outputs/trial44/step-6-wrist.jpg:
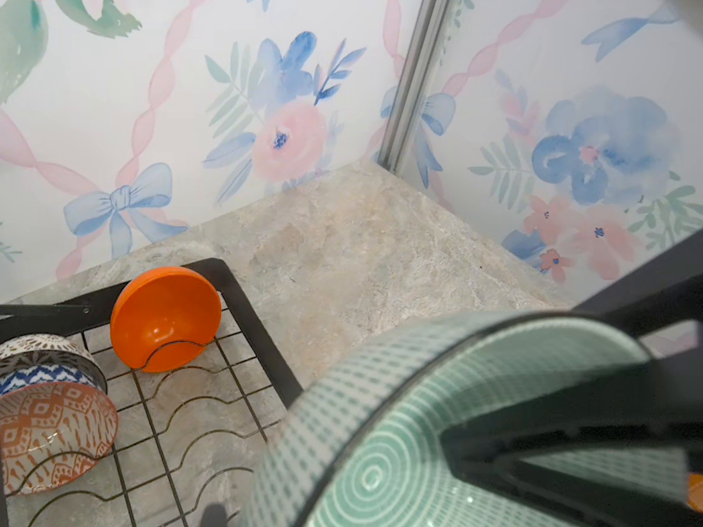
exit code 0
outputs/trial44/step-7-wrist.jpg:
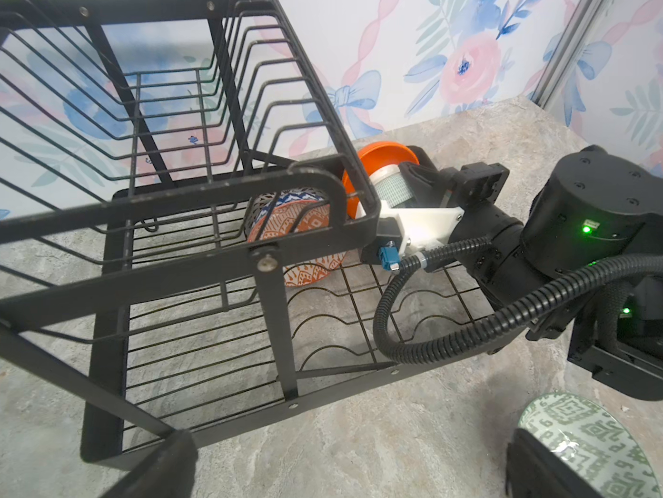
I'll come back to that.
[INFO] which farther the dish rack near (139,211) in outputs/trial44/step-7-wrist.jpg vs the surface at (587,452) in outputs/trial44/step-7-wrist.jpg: The surface at (587,452) in outputs/trial44/step-7-wrist.jpg.
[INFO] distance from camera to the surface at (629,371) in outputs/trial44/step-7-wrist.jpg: 19.9 cm.
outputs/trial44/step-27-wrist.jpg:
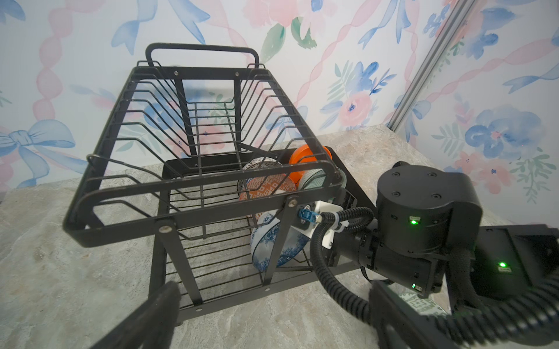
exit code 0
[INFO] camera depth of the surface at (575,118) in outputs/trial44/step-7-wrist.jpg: 68.4 cm.
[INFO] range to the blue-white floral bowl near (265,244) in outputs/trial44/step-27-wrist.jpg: 31.1 cm.
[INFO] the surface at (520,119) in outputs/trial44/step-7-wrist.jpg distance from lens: 65.4 cm.
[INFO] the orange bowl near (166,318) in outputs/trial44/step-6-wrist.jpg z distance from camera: 40.7 cm.
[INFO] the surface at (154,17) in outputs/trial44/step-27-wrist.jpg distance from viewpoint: 33.8 cm.
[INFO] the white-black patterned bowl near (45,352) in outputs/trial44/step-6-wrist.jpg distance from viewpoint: 28.5 cm.
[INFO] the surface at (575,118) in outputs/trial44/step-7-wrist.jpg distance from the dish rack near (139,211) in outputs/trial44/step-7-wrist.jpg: 87.5 cm.
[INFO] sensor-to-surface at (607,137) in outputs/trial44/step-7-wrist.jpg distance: 63.7 cm.
